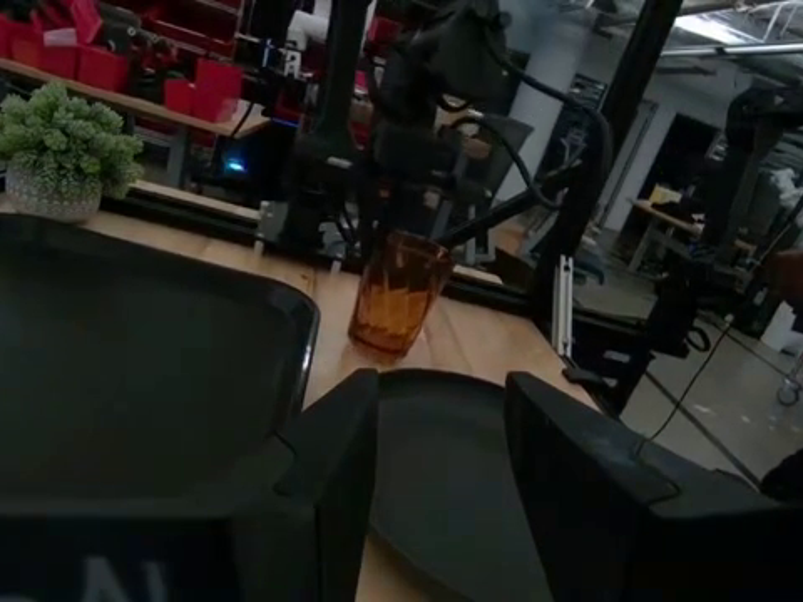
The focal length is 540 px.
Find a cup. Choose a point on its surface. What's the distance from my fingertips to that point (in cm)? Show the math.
Where the fingertips would meet: pixel (449, 401), depth ~ 11.0 cm
Cup: pixel (398, 288), depth ~ 51.3 cm
Forward = object depth - fingertip depth = 51.3 - 11.0 = 40.3 cm
Right of the fingertips ~ -1.0 cm
Down from the fingertips ~ -3.6 cm
Distance = sqrt(forward**2 + right**2 + down**2) = sqrt(40.3**2 + (-1.0)**2 + (-3.6)**2) = 40.5 cm
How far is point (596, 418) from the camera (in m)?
0.082
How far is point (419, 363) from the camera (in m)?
0.571
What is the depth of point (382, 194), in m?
0.505
